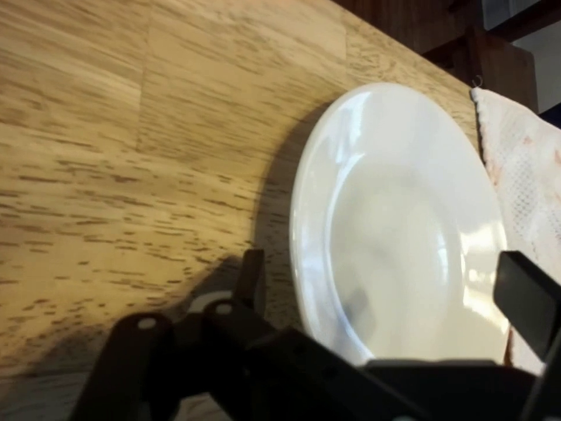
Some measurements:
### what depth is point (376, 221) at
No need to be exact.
~8 inches

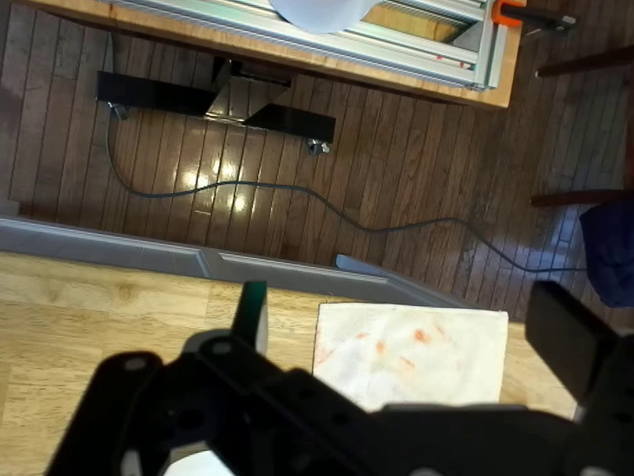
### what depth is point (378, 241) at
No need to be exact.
~62 inches

